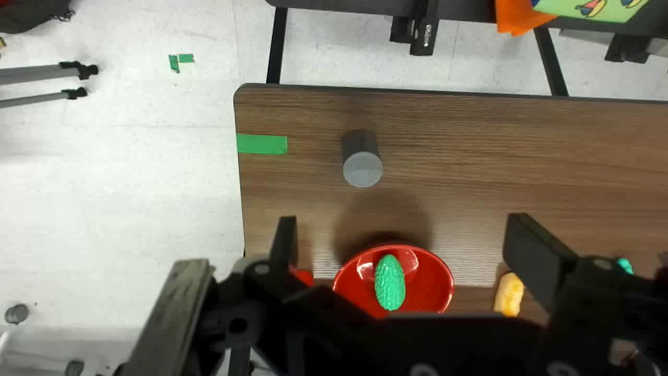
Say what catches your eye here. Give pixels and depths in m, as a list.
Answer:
- grey cylinder (362, 160): 0.404 m

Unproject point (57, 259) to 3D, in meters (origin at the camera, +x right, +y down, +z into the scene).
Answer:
(-1.061, 0.267, 1.460)

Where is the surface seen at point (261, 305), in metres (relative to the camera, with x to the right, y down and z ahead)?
(-0.021, 0.033, 0.109)

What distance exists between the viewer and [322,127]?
45.3 centimetres

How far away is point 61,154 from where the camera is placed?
123.0 centimetres

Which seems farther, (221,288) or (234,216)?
(234,216)

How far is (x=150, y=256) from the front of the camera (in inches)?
57.05

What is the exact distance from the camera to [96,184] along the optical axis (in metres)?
1.288

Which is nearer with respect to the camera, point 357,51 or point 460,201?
point 460,201

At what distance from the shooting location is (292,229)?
0.463 ft

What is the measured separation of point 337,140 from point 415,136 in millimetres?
93

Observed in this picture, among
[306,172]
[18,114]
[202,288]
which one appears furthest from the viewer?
[18,114]

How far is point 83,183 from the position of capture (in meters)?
1.285

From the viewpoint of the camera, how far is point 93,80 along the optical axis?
3.632 feet

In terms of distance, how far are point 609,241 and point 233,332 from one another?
600 mm

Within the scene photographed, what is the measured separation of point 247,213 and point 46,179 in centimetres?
114.0

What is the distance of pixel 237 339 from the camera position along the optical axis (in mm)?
116

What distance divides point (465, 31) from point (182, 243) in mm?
1174
